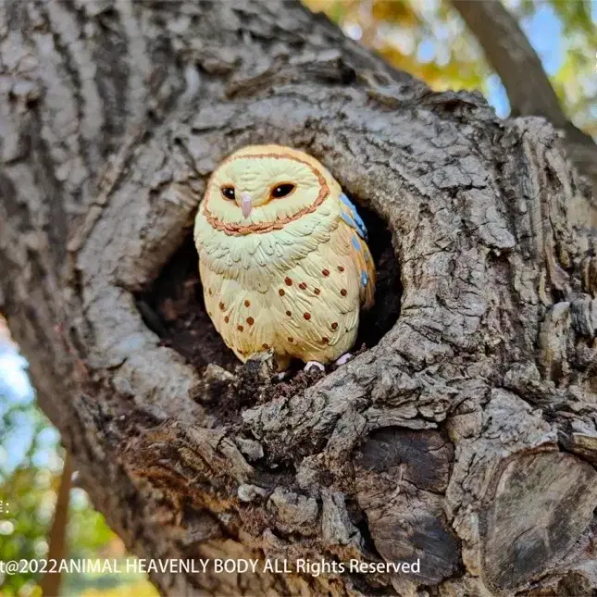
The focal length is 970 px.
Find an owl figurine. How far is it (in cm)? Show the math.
Pixel: (283, 256)
Edges: (250, 145), (315, 366)
Span in pixels = √((315 − 250)² + (366 − 145)²) = 230 px
Real span ≈ 5.8 cm
Depth = focal length × real span ÷ span in pixels = 970 × 5.8 ÷ 230 = 24.5 cm
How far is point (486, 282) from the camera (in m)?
0.231
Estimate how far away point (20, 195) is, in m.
0.300
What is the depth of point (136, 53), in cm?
31.5
